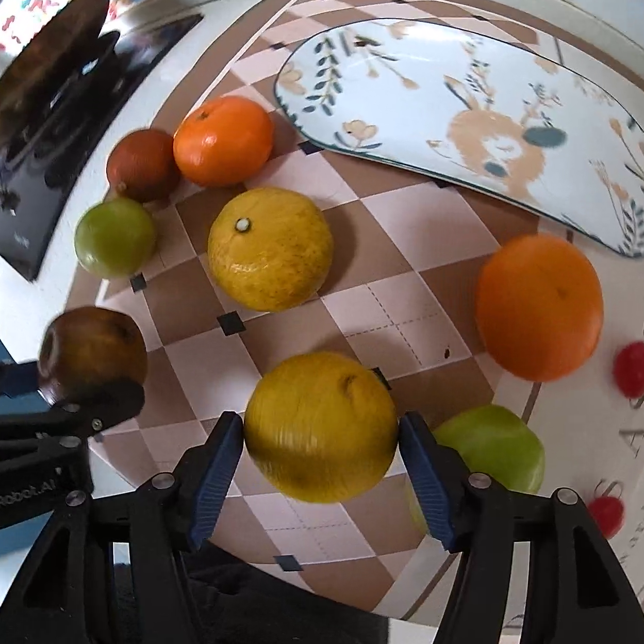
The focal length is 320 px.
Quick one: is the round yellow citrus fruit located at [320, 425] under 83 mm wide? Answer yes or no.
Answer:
Yes
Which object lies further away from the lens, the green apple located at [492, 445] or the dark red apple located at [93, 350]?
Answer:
The dark red apple
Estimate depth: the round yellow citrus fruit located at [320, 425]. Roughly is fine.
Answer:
Around 99 mm
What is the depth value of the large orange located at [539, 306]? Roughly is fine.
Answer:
Around 97 mm
